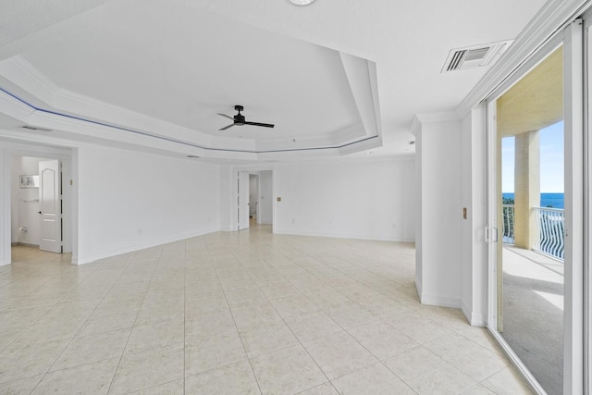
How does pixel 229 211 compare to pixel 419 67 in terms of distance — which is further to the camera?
pixel 229 211

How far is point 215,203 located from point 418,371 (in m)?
7.82

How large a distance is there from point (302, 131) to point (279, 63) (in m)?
3.34

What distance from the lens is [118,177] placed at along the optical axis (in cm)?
566

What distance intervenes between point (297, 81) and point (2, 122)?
4.13 meters

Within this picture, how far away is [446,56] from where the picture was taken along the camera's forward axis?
185 centimetres

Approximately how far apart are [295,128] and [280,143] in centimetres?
140

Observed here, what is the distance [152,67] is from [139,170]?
12.7 feet

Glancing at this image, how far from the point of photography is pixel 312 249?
6.27 meters

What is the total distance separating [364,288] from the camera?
3705mm

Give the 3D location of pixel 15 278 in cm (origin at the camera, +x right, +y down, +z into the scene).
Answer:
(-452, 131, 408)

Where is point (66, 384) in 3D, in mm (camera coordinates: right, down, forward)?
(-1670, 1357, 1842)

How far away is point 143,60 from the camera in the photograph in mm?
2814

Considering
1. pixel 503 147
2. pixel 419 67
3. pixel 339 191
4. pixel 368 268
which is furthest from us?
pixel 339 191

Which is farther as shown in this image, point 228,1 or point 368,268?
point 368,268

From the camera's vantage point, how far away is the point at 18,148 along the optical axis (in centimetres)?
504

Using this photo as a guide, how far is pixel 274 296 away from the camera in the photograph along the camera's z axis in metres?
3.42

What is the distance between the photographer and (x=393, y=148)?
5.62 m

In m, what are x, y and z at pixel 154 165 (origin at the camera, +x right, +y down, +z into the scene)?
(-3.62, -0.83, 6.51)

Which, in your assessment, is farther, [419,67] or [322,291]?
[322,291]

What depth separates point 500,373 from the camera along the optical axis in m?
1.97

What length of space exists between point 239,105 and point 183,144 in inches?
104

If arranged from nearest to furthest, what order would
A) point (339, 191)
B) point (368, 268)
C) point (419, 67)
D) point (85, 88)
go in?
point (419, 67) < point (85, 88) < point (368, 268) < point (339, 191)
